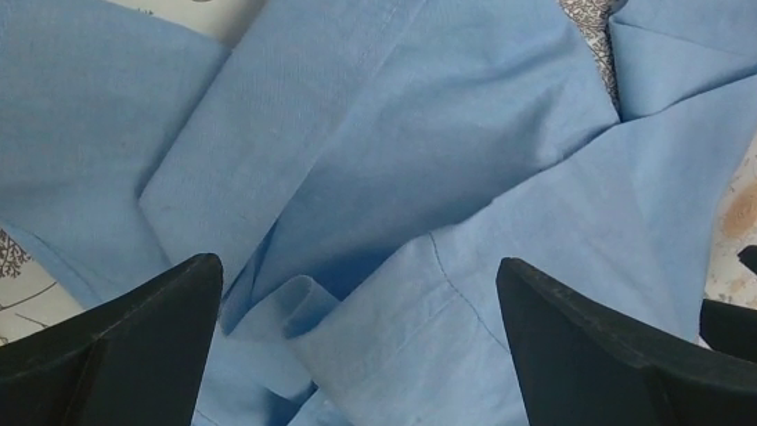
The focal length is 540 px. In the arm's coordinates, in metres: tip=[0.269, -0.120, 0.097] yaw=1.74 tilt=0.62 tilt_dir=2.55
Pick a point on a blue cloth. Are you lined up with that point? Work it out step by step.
Blue cloth: at (408, 126)
Where the gripper would land, going straight down: (271, 171)
Offset right in the image: about 0.050 m
Offset up in the image: about 0.017 m
Image right, in the arm's axes = (cos(yaw), sin(yaw)) = (cos(1.74), sin(1.74)) = (-0.168, 0.986)
Image up, in the arm's axes = (-sin(yaw), cos(yaw)) = (-0.986, -0.168)
Move = offset right * image right + offset up * image up = 0.050 * (-0.168, 0.986) + 0.017 * (-0.986, -0.168) = (-0.025, 0.046) m
Target = tip + move = (0.269, -0.120) + (-0.025, 0.046) = (0.244, -0.074) m
Length of the move = sqrt((-0.025)^2 + 0.046^2) = 0.052 m
Lined up (within 0.02 m)? 0.052 >= 0.02, so no
